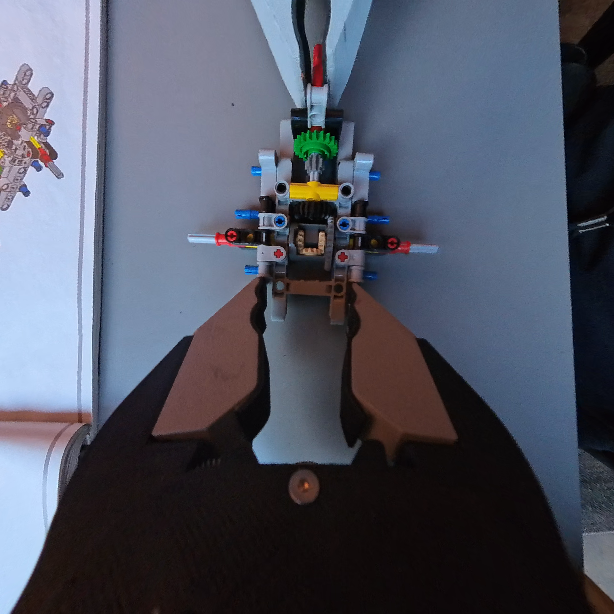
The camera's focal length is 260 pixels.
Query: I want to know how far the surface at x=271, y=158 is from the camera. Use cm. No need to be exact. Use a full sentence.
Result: From the lens, the surface at x=271, y=158 is about 13 centimetres away.
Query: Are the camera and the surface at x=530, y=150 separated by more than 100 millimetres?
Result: Yes
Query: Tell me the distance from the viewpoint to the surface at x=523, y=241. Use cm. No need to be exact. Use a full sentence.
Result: The distance from the camera to the surface at x=523, y=241 is 16 centimetres.
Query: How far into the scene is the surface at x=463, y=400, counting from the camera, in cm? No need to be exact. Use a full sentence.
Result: The depth of the surface at x=463, y=400 is 7 centimetres.
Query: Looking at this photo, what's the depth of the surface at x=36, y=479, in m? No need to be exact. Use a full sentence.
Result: The surface at x=36, y=479 sits 0.13 metres from the camera.
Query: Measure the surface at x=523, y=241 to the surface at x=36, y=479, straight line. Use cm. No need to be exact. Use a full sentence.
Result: The surface at x=523, y=241 and the surface at x=36, y=479 sit about 30 centimetres from each other.
